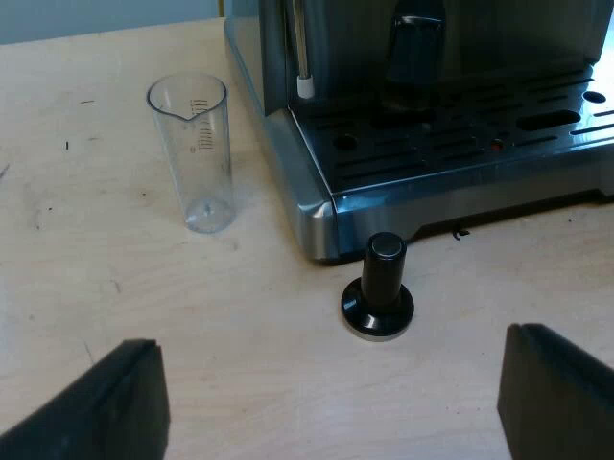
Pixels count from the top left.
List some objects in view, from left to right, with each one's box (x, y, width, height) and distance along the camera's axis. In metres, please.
- clear plastic measuring cup: [147, 72, 88, 161]; 0.403 m
- silver espresso machine: [224, 0, 390, 262]; 0.466 m
- black coffee tamper: [341, 233, 73, 108]; 0.378 m

